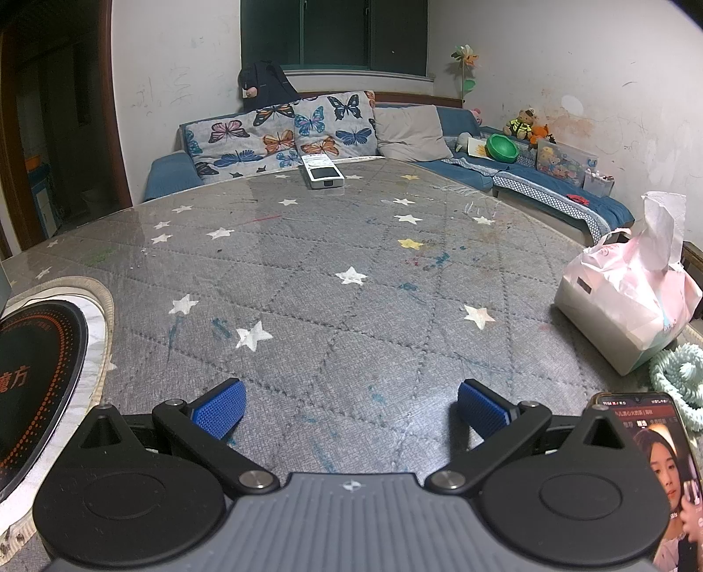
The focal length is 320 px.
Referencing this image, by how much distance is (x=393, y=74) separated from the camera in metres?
2.383

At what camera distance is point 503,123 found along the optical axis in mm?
2266

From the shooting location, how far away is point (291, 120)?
1.592 m

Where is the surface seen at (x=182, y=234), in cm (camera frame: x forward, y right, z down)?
(31.8, -18.1, -7.7)

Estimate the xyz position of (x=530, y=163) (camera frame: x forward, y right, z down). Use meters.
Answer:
(1.984, 1.291, -1.027)

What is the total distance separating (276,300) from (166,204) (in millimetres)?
312

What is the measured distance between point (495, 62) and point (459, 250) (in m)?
2.887

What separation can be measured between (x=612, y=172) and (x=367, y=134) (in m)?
1.748

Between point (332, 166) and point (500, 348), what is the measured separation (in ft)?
1.260

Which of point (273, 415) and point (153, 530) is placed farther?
point (273, 415)

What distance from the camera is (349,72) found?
216.2 centimetres

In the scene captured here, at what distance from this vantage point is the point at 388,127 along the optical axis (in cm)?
191.4

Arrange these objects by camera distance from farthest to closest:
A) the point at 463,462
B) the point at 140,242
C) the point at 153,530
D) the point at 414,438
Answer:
the point at 140,242, the point at 414,438, the point at 463,462, the point at 153,530

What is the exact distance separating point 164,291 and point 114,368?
0.085 m

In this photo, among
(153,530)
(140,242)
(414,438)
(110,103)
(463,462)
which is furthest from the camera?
(110,103)

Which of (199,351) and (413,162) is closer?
(199,351)

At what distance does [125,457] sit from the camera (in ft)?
0.175

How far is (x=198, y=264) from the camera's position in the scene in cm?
26.7

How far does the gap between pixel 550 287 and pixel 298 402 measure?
0.716 feet

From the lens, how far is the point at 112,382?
161 mm

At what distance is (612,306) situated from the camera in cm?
16.0

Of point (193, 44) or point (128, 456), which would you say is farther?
point (193, 44)

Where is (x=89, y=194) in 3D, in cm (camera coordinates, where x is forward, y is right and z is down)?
(237.7, -259.2, -110.3)
